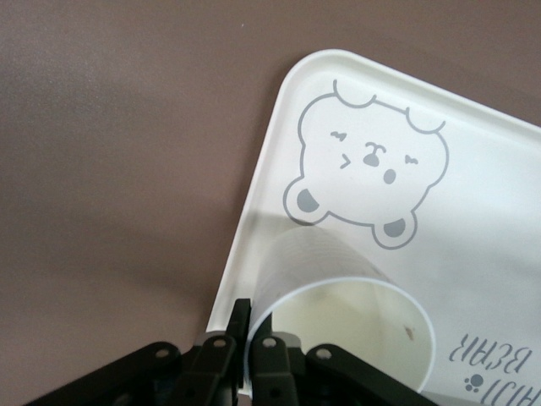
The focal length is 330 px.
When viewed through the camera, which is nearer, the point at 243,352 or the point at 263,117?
the point at 243,352

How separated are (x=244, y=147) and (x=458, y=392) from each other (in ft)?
0.783

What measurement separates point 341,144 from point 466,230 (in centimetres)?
10.6

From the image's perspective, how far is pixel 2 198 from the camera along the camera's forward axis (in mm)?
185

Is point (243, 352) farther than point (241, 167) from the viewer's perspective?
No

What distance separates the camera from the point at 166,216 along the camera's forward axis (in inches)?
7.77

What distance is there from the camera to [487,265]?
0.227m

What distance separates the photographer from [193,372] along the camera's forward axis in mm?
96

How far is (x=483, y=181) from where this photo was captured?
21.6cm

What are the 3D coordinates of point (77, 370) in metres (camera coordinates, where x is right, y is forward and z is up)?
(-0.124, 0.206, -0.104)

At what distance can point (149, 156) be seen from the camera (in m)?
0.191

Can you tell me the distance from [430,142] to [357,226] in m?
0.071

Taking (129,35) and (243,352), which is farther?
(129,35)

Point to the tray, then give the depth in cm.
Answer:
(473, 211), 21.9 cm

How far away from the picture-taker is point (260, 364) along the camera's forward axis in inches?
4.15

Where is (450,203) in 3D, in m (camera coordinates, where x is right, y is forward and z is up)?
(0.118, 0.216, 0.002)

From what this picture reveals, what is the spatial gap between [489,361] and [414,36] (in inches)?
9.27

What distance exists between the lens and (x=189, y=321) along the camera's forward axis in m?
0.210
